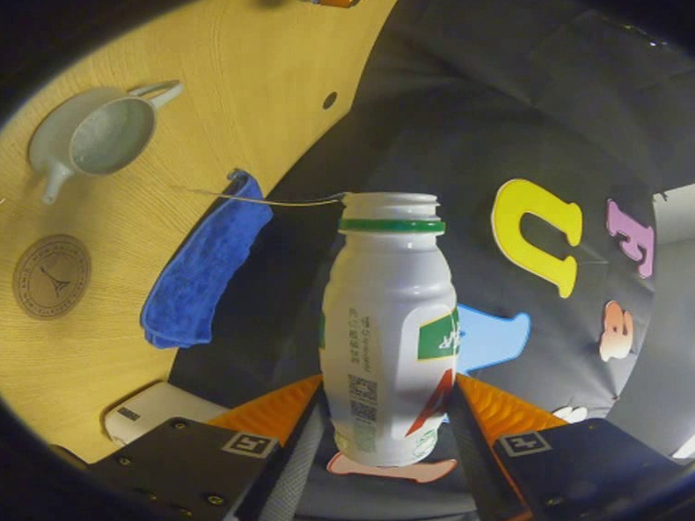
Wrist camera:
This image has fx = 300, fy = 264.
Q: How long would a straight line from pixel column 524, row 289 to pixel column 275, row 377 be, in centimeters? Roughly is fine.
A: About 52 cm
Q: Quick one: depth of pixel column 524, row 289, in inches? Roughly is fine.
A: About 21 in
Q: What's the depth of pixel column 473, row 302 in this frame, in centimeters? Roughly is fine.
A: About 54 cm
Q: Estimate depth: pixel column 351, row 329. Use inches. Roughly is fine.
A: About 4 in
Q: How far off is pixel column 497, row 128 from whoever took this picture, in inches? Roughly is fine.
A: About 21 in
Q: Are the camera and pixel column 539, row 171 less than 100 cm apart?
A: Yep
